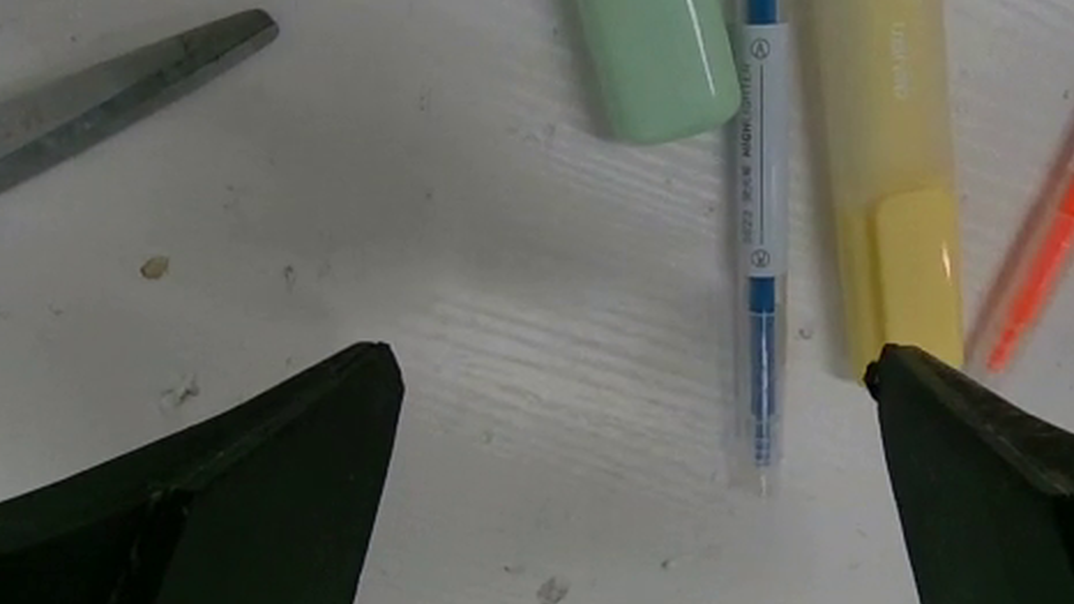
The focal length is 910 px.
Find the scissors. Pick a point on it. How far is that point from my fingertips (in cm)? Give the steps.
Where the fingertips would meet: pixel (634, 360), depth ≈ 14.9 cm
Scissors: pixel (1, 146), depth ≈ 15.7 cm
Forward = object depth − fingertip depth = 15.7 − 14.9 = 0.8 cm
Right of the fingertips ≈ -11.2 cm
Down from the fingertips ≈ -3.6 cm
Total distance = √(forward² + right² + down²) = √(0.8² + (-11.2)² + (-3.6)²) = 11.8 cm
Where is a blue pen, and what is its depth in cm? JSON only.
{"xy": [764, 54], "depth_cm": 16.9}
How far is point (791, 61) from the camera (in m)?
0.173
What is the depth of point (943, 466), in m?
0.114
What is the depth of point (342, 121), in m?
0.166
